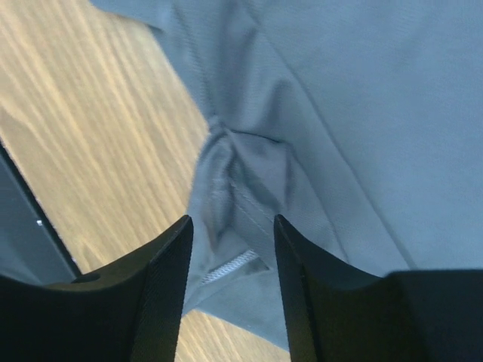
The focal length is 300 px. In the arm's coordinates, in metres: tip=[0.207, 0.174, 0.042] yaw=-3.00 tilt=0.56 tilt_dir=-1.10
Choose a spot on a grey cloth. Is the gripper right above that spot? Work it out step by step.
Grey cloth: at (341, 107)
Going straight down, the gripper lands at: (238, 207)
Offset right in the image ≈ 0.051 m
Offset up in the image ≈ 0.053 m
Image right, in the arm's axes = (cos(yaw), sin(yaw)) = (cos(-3.00), sin(-3.00)) = (-0.990, -0.141)
Image up, in the arm's axes = (-sin(yaw), cos(yaw)) = (0.141, -0.990)
Move = offset right × image right + offset up × image up = 0.051 × (-0.990, -0.141) + 0.053 × (0.141, -0.990) = (-0.043, -0.060) m
Goal = tip + move = (0.207, 0.174) + (-0.043, -0.060) = (0.164, 0.114) m
Distance to move = √((-0.043)² + (-0.060)²) = 0.074 m
Lined up (within 0.02 m)? 0.074 ≥ 0.02, so no
